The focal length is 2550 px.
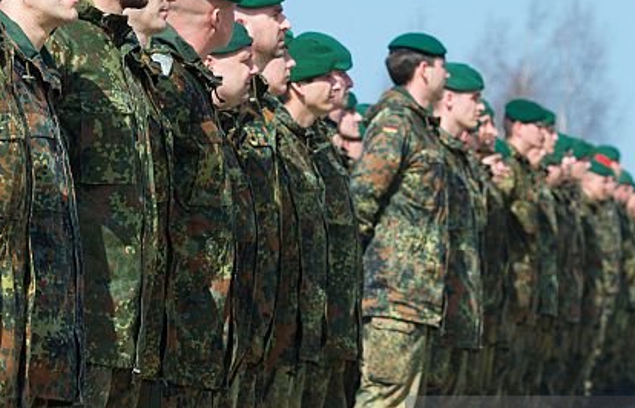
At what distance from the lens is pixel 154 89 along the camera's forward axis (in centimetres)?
805

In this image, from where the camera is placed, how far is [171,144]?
8079 mm

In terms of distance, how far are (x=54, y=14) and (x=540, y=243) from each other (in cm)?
1040

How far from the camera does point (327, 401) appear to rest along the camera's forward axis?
1110 cm

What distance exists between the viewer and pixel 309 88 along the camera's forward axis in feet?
37.9

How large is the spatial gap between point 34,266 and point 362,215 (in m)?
5.89

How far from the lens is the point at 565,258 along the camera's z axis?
19.4 meters

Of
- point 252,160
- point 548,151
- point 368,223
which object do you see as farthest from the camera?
point 548,151

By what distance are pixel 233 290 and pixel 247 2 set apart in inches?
67.3

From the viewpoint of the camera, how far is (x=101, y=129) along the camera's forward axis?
733 centimetres

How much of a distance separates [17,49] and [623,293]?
18294 millimetres

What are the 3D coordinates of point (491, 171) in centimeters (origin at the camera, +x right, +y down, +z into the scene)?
(108, -20, 1584)

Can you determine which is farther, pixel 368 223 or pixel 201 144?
pixel 368 223

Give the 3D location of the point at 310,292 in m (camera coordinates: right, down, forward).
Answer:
(-0.03, 0.35, 9.99)

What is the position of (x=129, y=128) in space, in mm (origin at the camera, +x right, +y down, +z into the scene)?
(-546, -221, 7390)

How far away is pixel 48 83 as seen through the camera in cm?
674

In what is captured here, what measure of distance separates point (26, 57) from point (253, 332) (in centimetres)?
264

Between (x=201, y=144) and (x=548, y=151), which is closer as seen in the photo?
(x=201, y=144)

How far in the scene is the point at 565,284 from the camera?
19.4 m

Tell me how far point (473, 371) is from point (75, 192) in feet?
25.7

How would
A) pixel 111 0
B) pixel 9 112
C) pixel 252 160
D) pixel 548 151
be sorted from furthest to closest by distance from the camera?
pixel 548 151, pixel 252 160, pixel 111 0, pixel 9 112

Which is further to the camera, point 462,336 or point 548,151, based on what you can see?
point 548,151

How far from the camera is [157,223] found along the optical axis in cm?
777
